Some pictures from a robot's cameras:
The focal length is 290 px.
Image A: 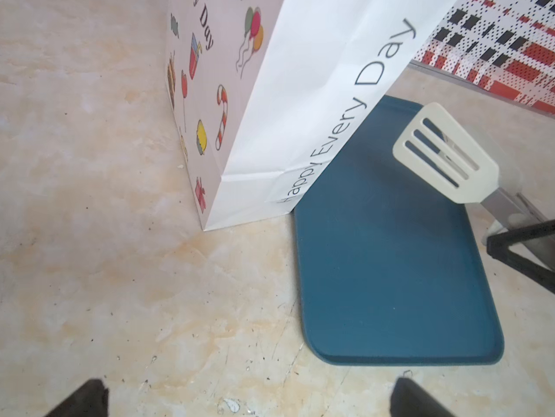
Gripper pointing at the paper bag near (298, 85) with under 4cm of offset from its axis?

no

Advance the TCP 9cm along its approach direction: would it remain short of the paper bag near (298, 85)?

yes

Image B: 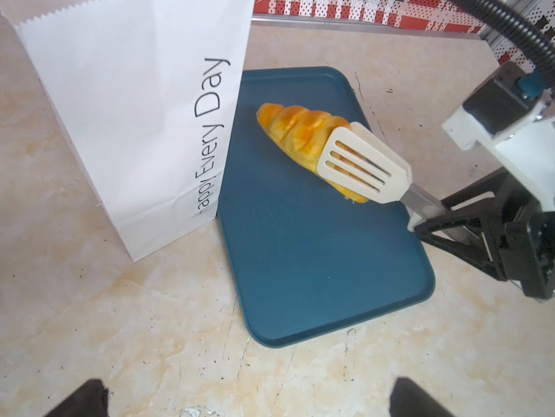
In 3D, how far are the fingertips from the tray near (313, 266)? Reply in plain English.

About 29.6cm.

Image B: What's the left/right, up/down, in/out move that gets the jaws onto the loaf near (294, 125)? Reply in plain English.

About 5.6cm to the right, 3.7cm up and 28.2cm forward.

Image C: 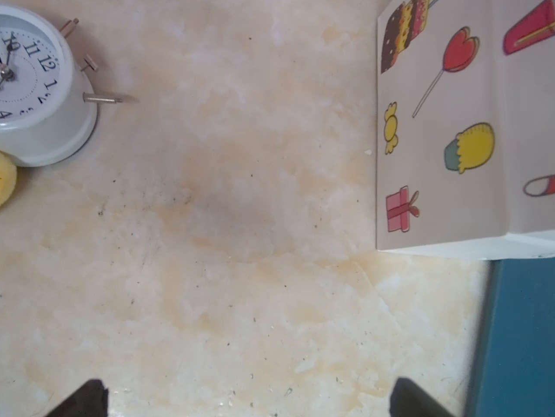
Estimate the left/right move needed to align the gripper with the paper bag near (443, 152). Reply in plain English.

About 12.8cm to the right.

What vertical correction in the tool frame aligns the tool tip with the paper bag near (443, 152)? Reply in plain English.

Estimate: 4.4cm up.

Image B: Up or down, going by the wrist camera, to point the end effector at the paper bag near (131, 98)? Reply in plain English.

Up.

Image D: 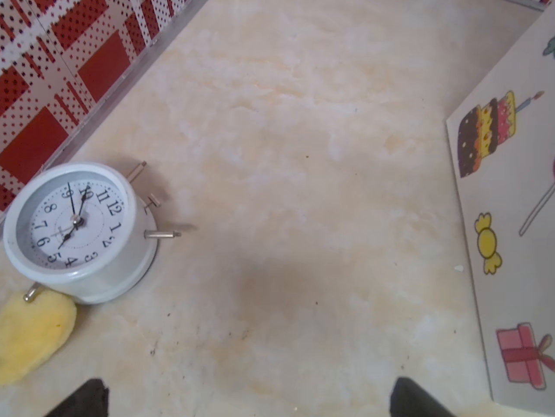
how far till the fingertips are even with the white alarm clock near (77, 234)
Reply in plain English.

Something like 11.1cm.

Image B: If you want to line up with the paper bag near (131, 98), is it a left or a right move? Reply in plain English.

That's left.

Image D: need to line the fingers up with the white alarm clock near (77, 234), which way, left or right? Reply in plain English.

Left, as far as I can tell.

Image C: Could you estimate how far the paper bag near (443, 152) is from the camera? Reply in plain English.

Approximately 19.0cm.

